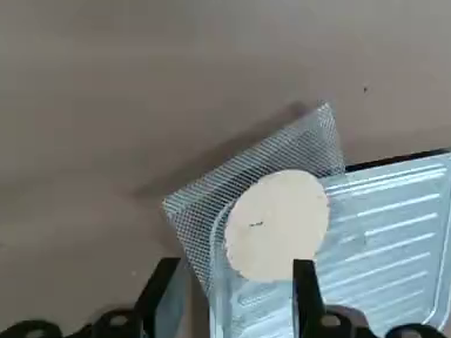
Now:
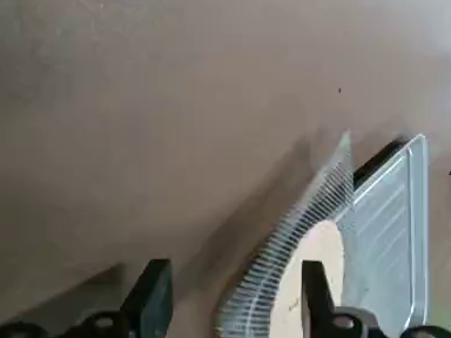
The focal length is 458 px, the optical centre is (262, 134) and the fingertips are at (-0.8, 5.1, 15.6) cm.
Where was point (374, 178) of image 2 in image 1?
[389, 170]
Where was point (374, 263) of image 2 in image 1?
[379, 247]
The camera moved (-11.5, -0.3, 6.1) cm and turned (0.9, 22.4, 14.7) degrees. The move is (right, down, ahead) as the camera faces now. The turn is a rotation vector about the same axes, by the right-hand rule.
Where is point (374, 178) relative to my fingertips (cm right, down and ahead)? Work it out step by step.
In image 1: (389, 170)
Lens distortion: small
Without the rotation = (389, 170) rotated by (-0.9, -22.4, -14.7) degrees = (214, 166)
Shift in x = 214 − 374 = -160 px
Pixels from centre = 214 − 262 = -48 px
Depth = (focal length × move right − pixels from centre × move ahead) / shift = (458 × (-11.5) − (-48) × 6.1) / (-160) = (-5267 − (-292.8)) / (-160) = -4974.2 / (-160) = 31.1 cm
Right of the camera = (x − centre x) × depth / focal length = (374 − 262) × 31.1 / 458 = 7.6 cm
Down from the camera = (y − centre y) × depth / focal length = (178 − 134) × 31.1 / 458 = 3.0 cm
From the fingertips = (right, down, depth) − fingertips = (7.6, 3.0, 31.1) − (-0.8, 5.1, 15.6) = (8.4, -2.1, 15.5) cm
Is that point where the fingertips would close? no
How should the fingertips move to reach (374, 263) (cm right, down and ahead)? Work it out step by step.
In image 1: (379, 247)
Lens distortion: small
Without the rotation = (379, 247) rotated by (-0.9, -22.4, -14.7) degrees = (224, 241)
Shift in x = 224 − 374 = -150 px
Pixels from centre = 224 − 262 = -38 px
Depth = (focal length × move right − pixels from centre × move ahead) / shift = (458 × (-11.5) − (-38) × 6.1) / (-150) = (-5267 − (-231.8)) / (-150) = -5035.2 / (-150) = 33.6 cm
Right of the camera = (x − centre x) × depth / focal length = (374 − 262) × 33.6 / 458 = 8.2 cm
Down from the camera = (y − centre y) × depth / focal length = (263 − 134) × 33.6 / 458 = 9.5 cm
From the fingertips = (right, down, depth) − fingertips = (8.2, 9.5, 33.6) − (-0.8, 5.1, 15.6) = (9.0, 4.4, 18.0) cm
Is that point where the fingertips would close? no
